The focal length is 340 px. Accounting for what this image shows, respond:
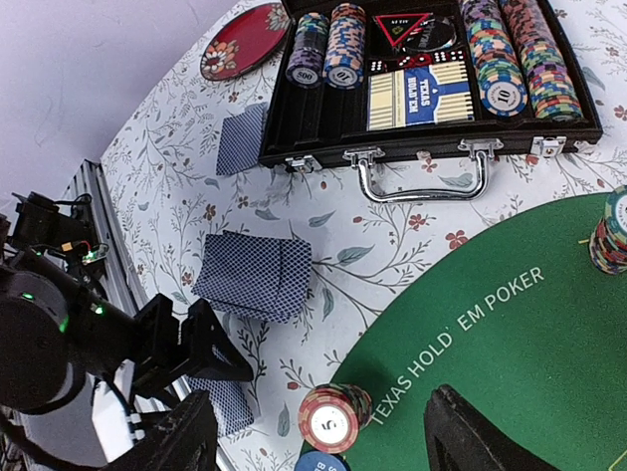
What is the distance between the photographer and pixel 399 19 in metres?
0.300

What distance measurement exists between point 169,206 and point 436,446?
1.297 feet

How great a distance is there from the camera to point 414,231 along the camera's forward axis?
0.257m

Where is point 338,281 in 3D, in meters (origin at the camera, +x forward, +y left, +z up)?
(0.272, -0.020, -0.037)

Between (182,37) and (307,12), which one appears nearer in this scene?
(307,12)

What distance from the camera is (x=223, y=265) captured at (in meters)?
0.304

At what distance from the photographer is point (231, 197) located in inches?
13.95

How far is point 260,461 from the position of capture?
250 mm

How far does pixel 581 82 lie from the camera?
0.191 metres

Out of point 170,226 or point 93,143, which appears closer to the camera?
point 170,226

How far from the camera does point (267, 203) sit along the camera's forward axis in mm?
329

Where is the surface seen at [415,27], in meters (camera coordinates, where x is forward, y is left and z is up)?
(0.288, -0.103, 0.210)

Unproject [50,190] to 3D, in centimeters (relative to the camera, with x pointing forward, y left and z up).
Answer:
(58.8, 58.0, 9.7)

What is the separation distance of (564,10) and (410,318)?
1.207 ft

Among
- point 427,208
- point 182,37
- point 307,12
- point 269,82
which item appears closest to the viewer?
point 427,208

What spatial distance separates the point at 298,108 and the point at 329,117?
0.046m

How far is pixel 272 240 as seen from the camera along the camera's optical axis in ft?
0.902

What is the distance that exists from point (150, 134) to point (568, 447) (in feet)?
2.042

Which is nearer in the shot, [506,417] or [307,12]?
[506,417]

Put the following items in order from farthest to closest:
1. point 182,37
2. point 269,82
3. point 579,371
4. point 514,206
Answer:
point 182,37 > point 269,82 > point 514,206 > point 579,371

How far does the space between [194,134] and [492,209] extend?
36.9cm

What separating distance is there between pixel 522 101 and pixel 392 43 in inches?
5.55

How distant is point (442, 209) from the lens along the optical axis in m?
0.251
